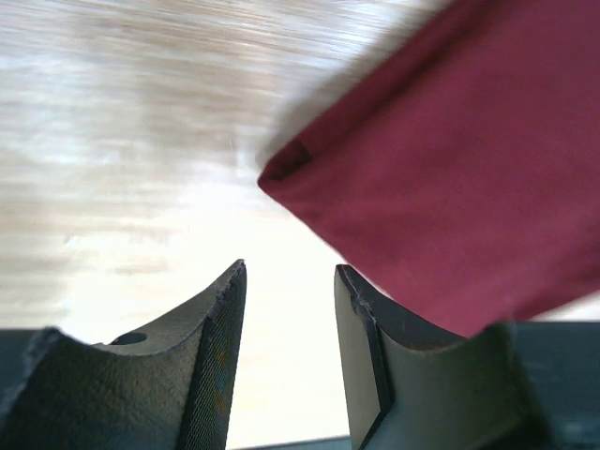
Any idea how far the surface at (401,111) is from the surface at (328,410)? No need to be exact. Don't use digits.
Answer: Twenty-nine centimetres.
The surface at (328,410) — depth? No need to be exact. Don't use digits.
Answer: Thirty-five centimetres.
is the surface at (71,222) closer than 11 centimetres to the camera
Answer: No.
